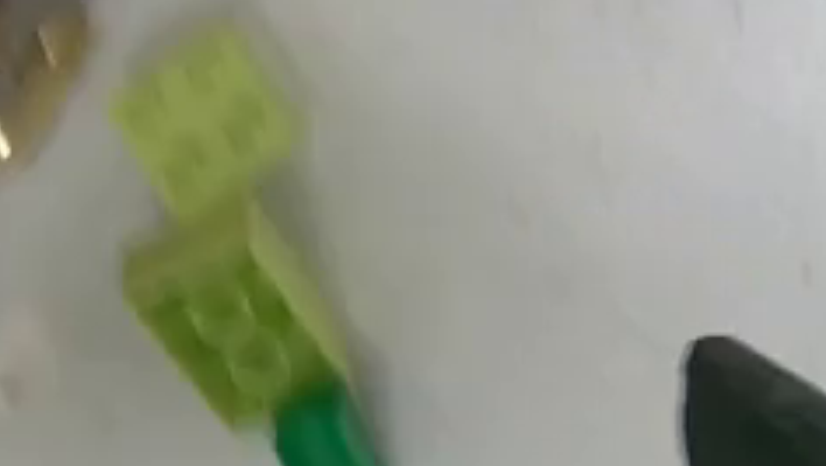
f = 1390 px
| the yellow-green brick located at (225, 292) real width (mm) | 34 |
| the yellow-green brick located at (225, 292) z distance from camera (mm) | 289 |
